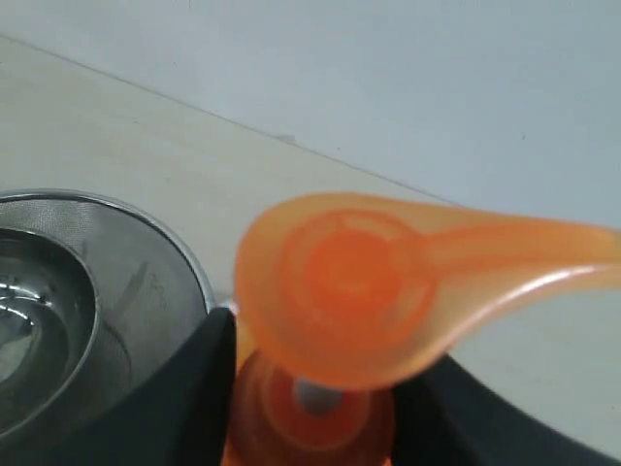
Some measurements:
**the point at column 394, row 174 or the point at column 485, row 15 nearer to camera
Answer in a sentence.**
That would be the point at column 485, row 15.

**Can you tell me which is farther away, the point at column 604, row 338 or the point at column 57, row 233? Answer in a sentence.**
I think the point at column 604, row 338.

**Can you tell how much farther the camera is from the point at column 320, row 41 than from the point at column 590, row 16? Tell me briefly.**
Just about 0.089 meters.

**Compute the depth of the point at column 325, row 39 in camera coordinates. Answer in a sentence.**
It's 0.426 meters away.

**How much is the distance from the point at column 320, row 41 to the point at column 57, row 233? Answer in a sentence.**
They're about 0.267 meters apart.

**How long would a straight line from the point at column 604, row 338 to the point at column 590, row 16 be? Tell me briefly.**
Roughly 0.274 meters in a straight line.

